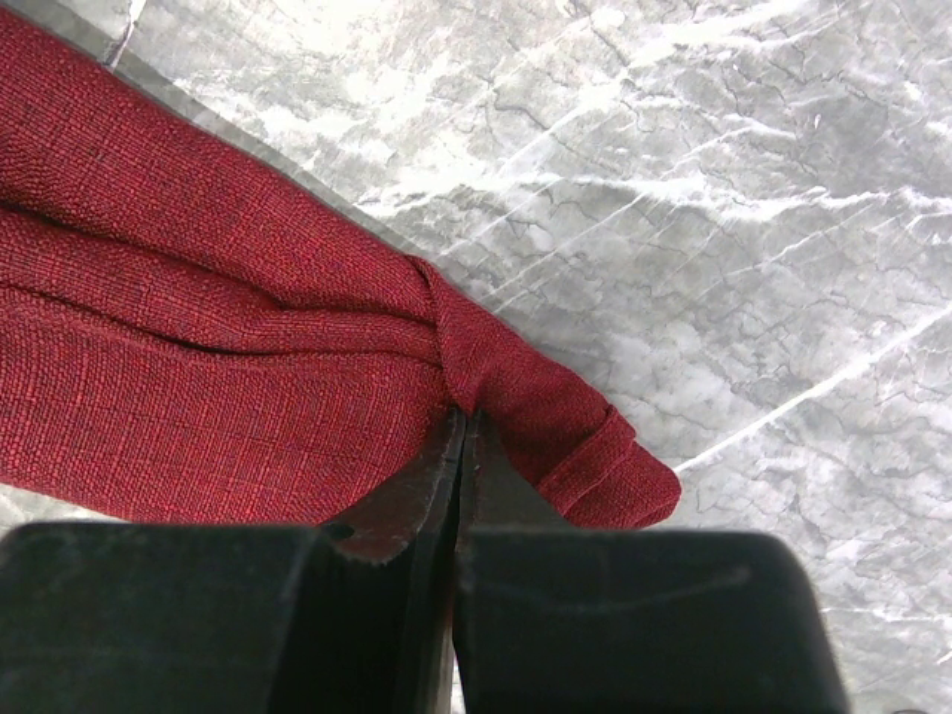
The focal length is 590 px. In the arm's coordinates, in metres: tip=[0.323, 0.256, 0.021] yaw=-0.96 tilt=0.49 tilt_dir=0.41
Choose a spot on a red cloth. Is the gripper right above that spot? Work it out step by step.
Red cloth: pixel (223, 356)
Where the gripper would land: (463, 406)
Offset right in the picture ≈ -0.053 m
Offset up in the picture ≈ 0.025 m
Picture right, in the arm's axes = (cos(yaw), sin(yaw)) = (cos(-0.96), sin(-0.96)) = (0.574, -0.819)
Picture up, in the arm's axes = (-sin(yaw), cos(yaw)) = (0.819, 0.574)
Move = offset right * picture right + offset up * picture up = -0.053 * (0.574, -0.819) + 0.025 * (0.819, 0.574) = (-0.010, 0.058) m
New position = tip + move = (0.323, 0.256) + (-0.010, 0.058) = (0.313, 0.314) m
Length of the move = sqrt((-0.010)^2 + 0.058^2) = 0.059 m
Lined up (within 0.02 m)? 0.059 >= 0.02, so no
